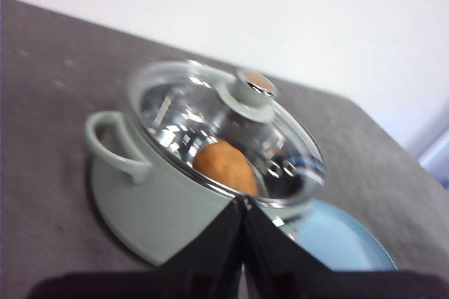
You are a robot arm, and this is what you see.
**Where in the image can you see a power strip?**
not in view

**In gripper-forward terms, how far away is the orange-brown potato from the tips in cm? A rough figure will do. Don't use digits.**
twenty-two centimetres

